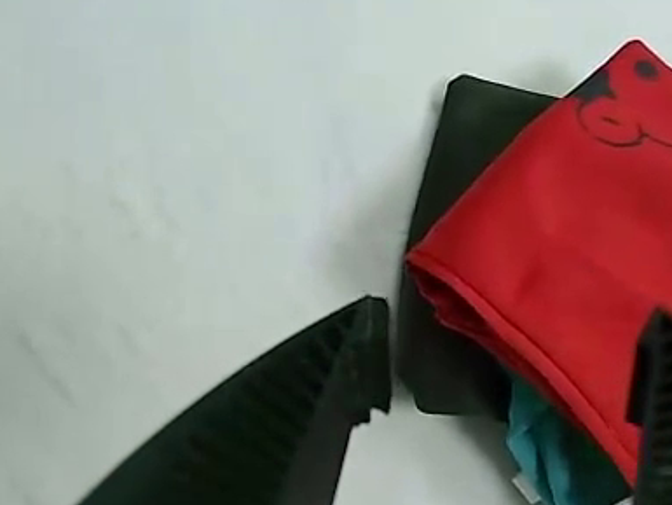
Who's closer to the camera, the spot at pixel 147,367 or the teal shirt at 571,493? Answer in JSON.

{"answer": "teal shirt at 571,493"}

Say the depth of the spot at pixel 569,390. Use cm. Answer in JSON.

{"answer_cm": 25.8}

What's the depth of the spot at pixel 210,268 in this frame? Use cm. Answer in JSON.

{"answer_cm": 34.5}

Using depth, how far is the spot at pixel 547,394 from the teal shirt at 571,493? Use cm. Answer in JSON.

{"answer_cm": 4.8}

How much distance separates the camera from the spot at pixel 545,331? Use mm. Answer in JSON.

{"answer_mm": 261}

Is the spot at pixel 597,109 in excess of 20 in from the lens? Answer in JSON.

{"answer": false}

